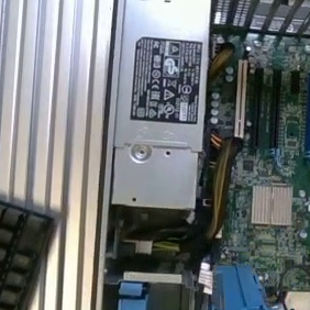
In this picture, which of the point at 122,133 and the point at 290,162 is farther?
the point at 290,162

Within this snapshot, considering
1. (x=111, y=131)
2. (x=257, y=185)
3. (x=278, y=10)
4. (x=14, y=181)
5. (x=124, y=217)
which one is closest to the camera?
(x=111, y=131)

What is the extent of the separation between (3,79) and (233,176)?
0.28 m

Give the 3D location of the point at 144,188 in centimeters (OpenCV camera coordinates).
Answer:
(-0.7, 2.5, 32.7)

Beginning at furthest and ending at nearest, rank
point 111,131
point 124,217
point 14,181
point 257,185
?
1. point 14,181
2. point 257,185
3. point 124,217
4. point 111,131

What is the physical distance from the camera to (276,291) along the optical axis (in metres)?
0.45

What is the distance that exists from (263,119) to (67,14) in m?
0.25

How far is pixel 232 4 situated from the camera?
0.43 meters

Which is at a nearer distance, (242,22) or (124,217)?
(124,217)

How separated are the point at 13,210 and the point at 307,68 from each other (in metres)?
0.35

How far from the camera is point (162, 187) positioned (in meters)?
0.33

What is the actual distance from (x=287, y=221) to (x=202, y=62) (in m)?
0.21

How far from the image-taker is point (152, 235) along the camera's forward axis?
0.39m

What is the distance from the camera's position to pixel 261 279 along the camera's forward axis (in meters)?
0.45

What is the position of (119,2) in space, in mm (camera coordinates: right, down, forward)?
(-26, -114, 343)

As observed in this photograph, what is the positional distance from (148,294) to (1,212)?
0.20 m

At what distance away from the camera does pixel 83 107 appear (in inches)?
19.97

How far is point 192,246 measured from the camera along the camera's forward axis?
0.40 m

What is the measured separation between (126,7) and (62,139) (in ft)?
0.67

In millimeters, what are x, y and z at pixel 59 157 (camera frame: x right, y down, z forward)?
(-104, 4, 502)

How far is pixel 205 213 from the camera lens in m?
0.40

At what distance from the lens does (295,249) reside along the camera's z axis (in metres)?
0.45

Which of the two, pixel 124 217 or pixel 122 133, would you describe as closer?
pixel 122 133
